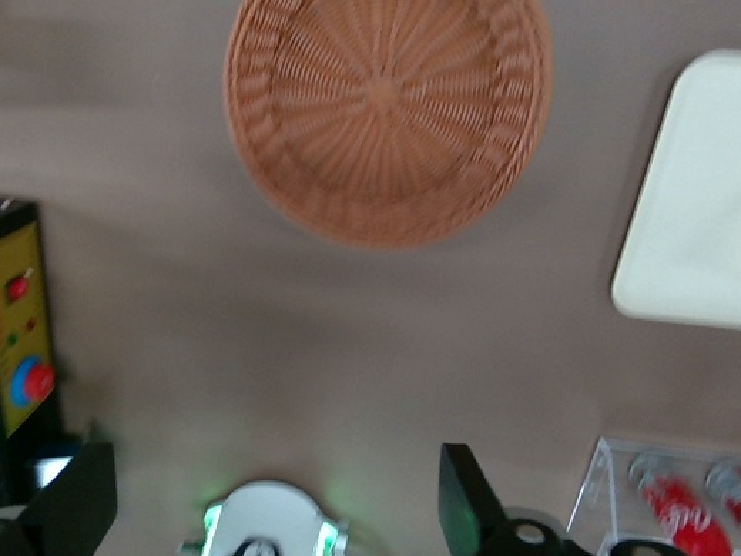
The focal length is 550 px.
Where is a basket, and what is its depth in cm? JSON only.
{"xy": [389, 81], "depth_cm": 53.8}
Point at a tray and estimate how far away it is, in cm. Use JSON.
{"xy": [704, 211], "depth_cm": 55.8}
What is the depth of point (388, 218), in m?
0.569
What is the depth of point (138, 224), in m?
0.633
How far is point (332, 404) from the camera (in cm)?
69.9
